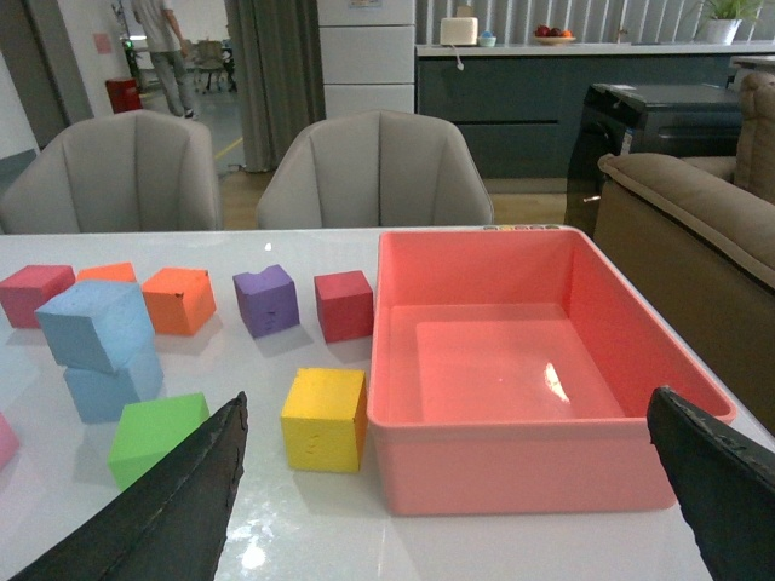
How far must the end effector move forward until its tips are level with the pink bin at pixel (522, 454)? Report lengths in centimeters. 15.1
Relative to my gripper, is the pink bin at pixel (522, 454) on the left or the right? right
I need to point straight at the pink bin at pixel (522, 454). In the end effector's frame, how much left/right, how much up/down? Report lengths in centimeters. right 8.2 and down 18.4
